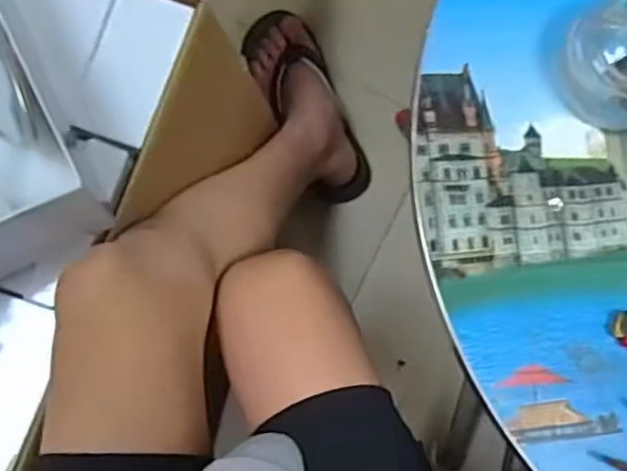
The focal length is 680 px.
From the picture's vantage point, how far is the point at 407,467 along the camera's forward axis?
1.818 ft

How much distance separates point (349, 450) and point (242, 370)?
0.359 feet

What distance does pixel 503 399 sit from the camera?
37.3cm

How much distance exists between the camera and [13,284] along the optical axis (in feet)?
1.839

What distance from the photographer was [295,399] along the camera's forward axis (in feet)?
1.663

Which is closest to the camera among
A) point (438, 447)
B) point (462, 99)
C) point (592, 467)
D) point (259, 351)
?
point (592, 467)

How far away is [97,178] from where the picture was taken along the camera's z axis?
562 mm

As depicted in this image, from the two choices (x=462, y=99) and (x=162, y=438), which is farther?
(x=162, y=438)

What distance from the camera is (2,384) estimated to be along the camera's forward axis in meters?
0.562

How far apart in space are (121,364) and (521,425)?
10.57 inches

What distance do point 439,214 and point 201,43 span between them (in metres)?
0.325

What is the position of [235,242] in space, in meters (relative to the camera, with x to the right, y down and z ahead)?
(-0.069, 0.009, 0.619)

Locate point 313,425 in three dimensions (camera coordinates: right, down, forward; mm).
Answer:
(1, 148, 514)

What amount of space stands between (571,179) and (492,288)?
86mm

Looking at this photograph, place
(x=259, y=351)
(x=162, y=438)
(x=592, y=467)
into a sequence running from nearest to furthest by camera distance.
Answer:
(x=592, y=467)
(x=162, y=438)
(x=259, y=351)

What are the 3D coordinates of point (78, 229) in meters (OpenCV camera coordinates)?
(-0.184, -0.002, 0.553)

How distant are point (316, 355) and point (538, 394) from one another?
19.4 cm

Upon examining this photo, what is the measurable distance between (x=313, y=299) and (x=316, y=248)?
0.314 metres

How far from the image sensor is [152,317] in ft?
1.577

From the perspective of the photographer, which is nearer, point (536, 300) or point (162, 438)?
point (536, 300)

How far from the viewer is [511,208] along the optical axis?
402 millimetres

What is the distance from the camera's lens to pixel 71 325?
47.2 cm
